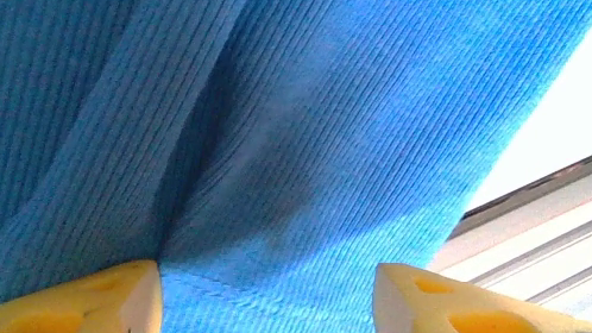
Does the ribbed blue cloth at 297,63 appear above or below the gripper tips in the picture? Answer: Above
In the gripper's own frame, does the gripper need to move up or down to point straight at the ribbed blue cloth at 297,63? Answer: Up
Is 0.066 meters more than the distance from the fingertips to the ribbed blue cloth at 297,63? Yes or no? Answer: Yes
